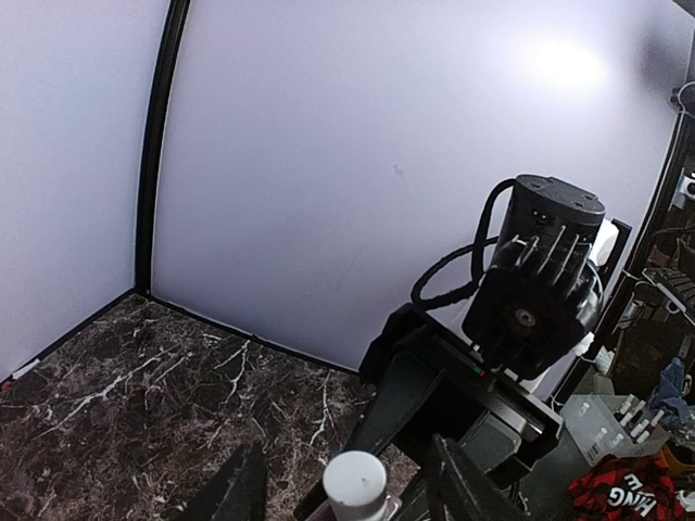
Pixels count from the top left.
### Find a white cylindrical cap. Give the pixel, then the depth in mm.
<355, 480>, 81 millimeters

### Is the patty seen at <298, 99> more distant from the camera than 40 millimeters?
Not in view

